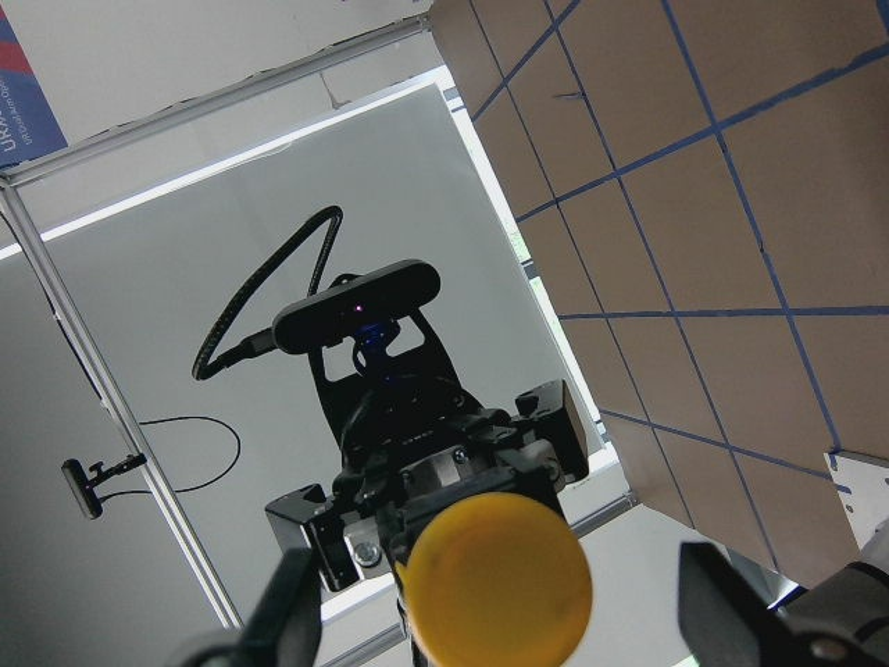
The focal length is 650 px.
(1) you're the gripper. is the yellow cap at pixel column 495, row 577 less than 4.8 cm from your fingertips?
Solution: yes
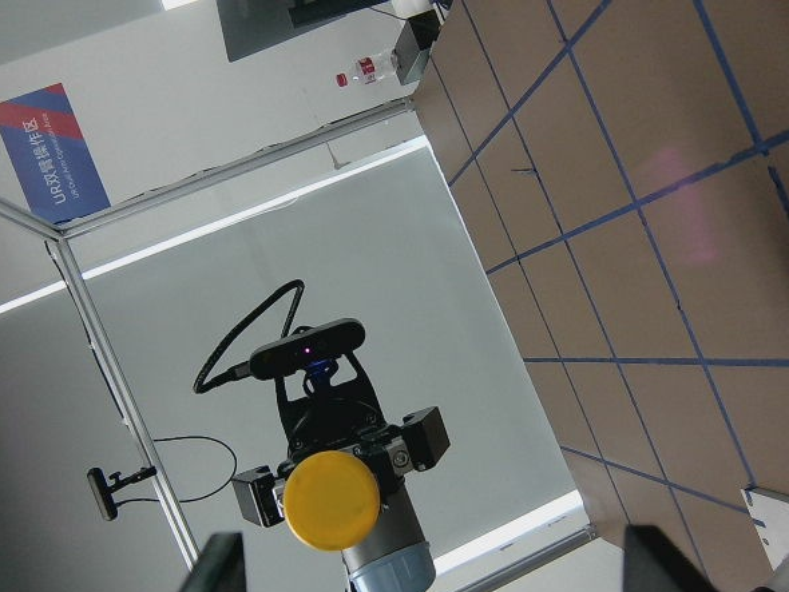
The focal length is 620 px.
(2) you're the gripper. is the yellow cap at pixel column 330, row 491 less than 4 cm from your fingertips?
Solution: no
